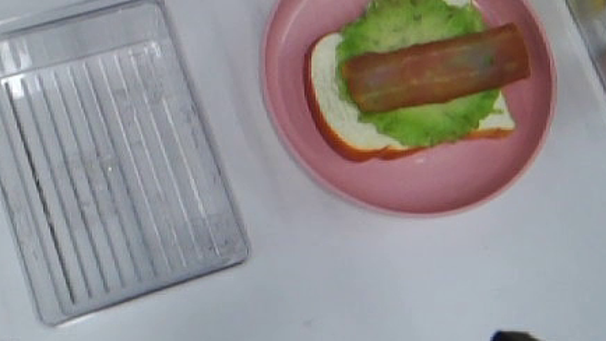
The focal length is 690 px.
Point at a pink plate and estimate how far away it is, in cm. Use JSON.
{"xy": [448, 178], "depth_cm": 48.9}
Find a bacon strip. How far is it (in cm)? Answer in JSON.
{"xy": [443, 70], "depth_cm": 46.9}
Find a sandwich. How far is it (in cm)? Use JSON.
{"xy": [405, 81], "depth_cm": 46.7}
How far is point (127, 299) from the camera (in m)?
0.456
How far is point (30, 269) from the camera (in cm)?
45.4
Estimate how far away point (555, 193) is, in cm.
50.4
